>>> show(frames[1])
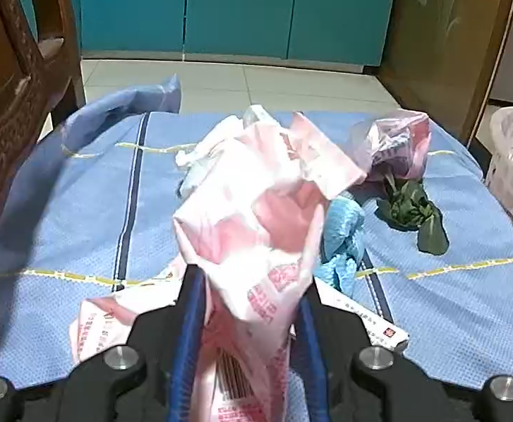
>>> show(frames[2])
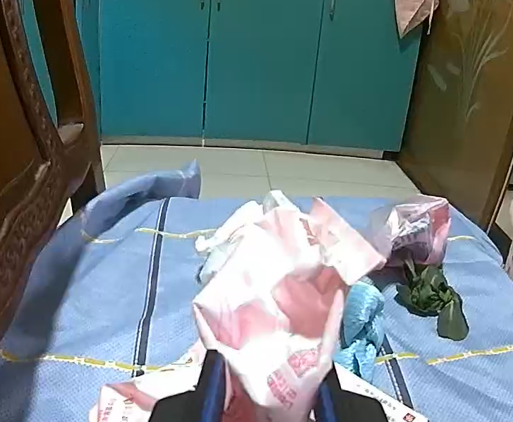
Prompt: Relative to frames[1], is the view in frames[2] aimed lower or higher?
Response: higher

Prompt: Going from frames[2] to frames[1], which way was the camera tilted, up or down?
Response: down

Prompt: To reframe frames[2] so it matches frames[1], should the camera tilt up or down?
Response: down

